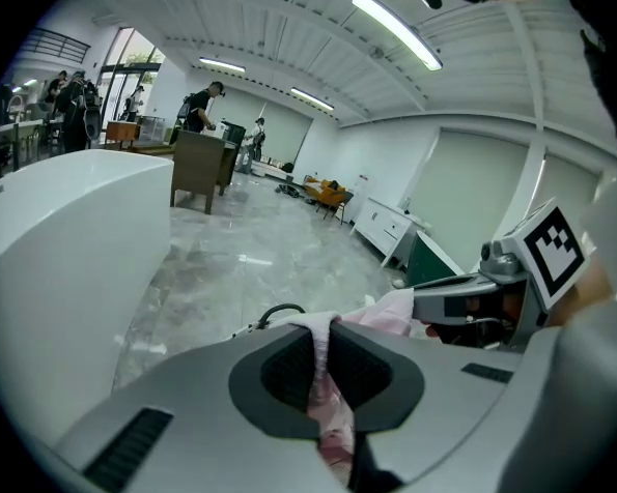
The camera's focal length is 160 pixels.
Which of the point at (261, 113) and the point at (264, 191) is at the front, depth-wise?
The point at (264, 191).
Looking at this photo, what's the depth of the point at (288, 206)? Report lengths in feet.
9.3 ft.
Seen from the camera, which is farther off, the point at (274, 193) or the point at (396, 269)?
The point at (274, 193).
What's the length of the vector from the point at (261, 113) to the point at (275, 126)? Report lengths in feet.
2.0 ft.
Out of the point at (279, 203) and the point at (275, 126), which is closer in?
The point at (279, 203).
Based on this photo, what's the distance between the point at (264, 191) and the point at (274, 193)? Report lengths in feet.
0.8 ft.
